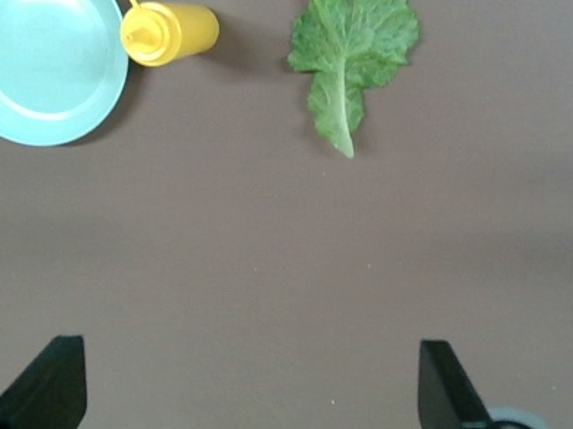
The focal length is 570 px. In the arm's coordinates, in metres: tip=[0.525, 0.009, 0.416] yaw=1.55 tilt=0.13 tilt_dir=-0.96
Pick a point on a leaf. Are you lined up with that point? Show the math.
Leaf: at (355, 33)
Where the gripper would land: (321, 130)
Gap right in the image ≈ 0.032 m
Gap up in the image ≈ 0.092 m
Image right, in the arm's axes = (cos(yaw), sin(yaw)) = (cos(1.55), sin(1.55)) = (0.021, 1.000)
Image up, in the arm's axes = (-sin(yaw), cos(yaw)) = (-1.000, 0.021)
Move = gap right * image right + gap up * image up = 0.032 * (0.021, 1.000) + 0.092 * (-1.000, 0.021) = (-0.091, 0.034) m
Goal = tip + move = (0.525, 0.009) + (-0.091, 0.034) = (0.434, 0.043) m
Length of the move = sqrt((-0.091)^2 + 0.034^2) = 0.097 m
Lined up (within 0.02 m)? 0.097 >= 0.02, so no
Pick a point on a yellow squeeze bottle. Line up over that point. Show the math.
Yellow squeeze bottle: at (162, 33)
Where the gripper would land: (321, 130)
Gap right in the image ≈ -0.111 m
Gap up in the image ≈ 0.092 m
Image right, in the arm's axes = (cos(yaw), sin(yaw)) = (cos(1.55), sin(1.55)) = (0.021, 1.000)
Image up, in the arm's axes = (-sin(yaw), cos(yaw)) = (-1.000, 0.021)
Move = gap right * image right + gap up * image up = -0.111 * (0.021, 1.000) + 0.092 * (-1.000, 0.021) = (-0.094, -0.109) m
Goal = tip + move = (0.525, 0.009) + (-0.094, -0.109) = (0.431, -0.100) m
Length of the move = sqrt((-0.094)^2 + (-0.109)^2) = 0.144 m
Lined up before moving (within 0.02 m)? 0.144 >= 0.02, so no
